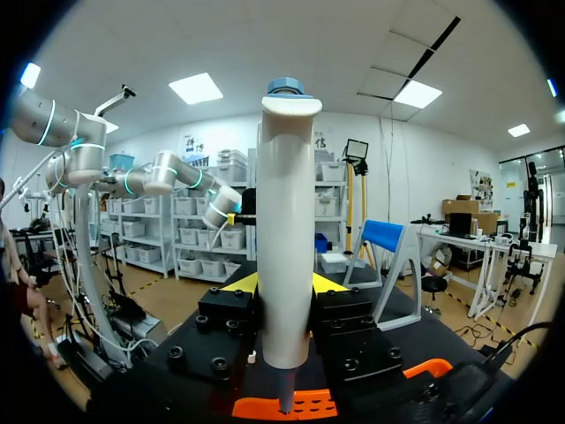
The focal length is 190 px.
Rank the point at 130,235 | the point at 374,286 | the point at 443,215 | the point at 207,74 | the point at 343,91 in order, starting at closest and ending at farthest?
1. the point at 374,286
2. the point at 207,74
3. the point at 343,91
4. the point at 130,235
5. the point at 443,215

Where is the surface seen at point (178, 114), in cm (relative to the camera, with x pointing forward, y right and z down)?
(254.7, -185.3, -158.1)

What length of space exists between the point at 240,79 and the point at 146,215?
2.37 m

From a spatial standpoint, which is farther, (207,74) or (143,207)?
(143,207)

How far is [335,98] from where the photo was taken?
2322 millimetres

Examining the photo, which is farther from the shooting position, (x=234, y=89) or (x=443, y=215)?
(x=443, y=215)

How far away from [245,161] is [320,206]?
3.944 feet

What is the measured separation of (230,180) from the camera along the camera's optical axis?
2266 millimetres

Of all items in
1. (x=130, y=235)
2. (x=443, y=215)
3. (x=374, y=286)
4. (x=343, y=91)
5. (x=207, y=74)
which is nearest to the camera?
(x=374, y=286)

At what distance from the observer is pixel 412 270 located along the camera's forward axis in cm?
35.5

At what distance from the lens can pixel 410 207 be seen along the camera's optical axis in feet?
8.62

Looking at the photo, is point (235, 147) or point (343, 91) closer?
point (343, 91)

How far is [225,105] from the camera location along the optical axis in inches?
98.43

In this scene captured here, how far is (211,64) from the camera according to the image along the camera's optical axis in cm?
152.3

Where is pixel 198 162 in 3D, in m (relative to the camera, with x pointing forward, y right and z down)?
(2.797, -1.459, -0.715)

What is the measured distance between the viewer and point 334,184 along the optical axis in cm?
216.0

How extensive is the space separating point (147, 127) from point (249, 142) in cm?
226.6

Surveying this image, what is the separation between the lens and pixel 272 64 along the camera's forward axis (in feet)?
5.34

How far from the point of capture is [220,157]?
2279mm

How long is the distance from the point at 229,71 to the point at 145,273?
3.17 m

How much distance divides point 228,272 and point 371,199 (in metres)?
2.32

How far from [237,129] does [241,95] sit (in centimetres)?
63.4

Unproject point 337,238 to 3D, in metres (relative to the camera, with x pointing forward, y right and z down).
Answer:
(2.677, 0.767, 0.488)
